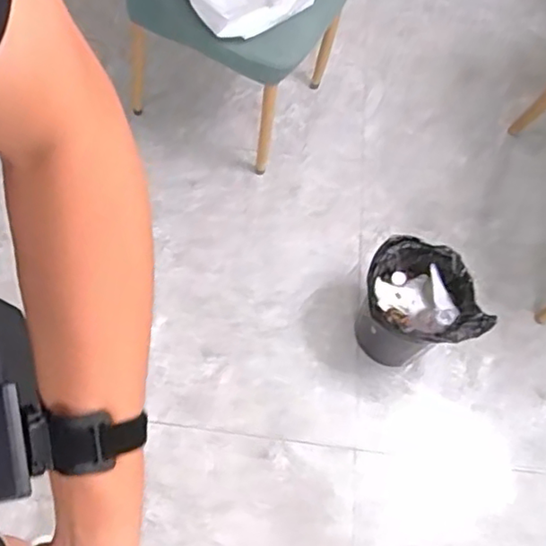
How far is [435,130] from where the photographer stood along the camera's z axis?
176.2cm

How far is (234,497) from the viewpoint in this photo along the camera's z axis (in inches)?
55.80

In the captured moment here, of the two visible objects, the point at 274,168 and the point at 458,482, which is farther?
the point at 274,168

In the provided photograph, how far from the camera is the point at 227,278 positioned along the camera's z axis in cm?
157.9

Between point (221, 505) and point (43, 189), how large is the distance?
122.0 cm

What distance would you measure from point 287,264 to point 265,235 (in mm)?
98

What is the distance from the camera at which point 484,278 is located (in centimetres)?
175.8

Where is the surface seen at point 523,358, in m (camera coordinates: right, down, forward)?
(0.610, 0.211, 1.625)

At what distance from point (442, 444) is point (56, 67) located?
143.3 cm

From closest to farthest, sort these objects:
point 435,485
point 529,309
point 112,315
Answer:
point 112,315, point 435,485, point 529,309

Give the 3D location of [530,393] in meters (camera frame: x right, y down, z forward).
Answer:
(0.617, 0.292, 1.598)

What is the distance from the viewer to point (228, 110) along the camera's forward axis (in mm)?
1868

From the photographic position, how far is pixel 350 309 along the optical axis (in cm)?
159.5

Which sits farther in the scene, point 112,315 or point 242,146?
point 242,146

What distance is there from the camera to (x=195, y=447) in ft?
4.69

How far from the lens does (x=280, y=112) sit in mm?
1817

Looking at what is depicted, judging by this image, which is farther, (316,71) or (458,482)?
(316,71)

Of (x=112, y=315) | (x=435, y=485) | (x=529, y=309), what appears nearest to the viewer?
(x=112, y=315)

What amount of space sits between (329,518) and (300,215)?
75.5cm

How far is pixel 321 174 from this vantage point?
177.3 cm

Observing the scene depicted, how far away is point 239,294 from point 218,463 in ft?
1.35

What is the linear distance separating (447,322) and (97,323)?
1.08 meters

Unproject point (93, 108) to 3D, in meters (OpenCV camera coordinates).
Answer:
(-0.096, -0.089, 0.326)
